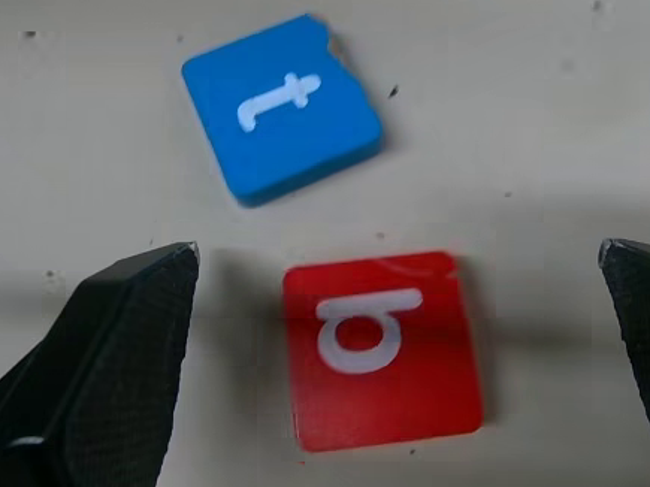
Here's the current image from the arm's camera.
The scene depth at point (384, 444) is 9.8 centimeters.
The scene depth at point (235, 438) is 10.2 centimeters.
The scene depth at point (165, 132) is 11.9 centimeters.
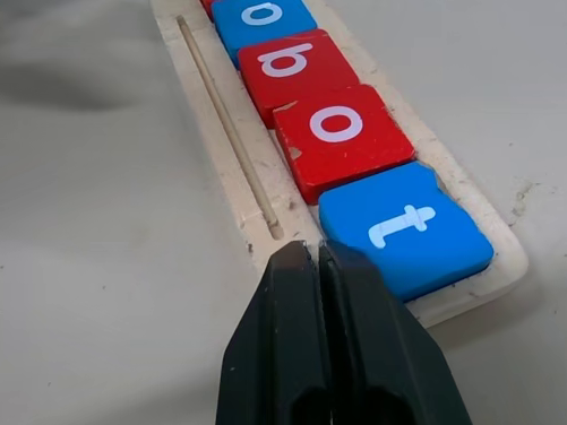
The scene depth at point (328, 66) is 14.0 centimeters.
The scene depth at point (344, 49) is 15.1 centimeters.
The scene depth at point (508, 360) is 9.6 centimeters.
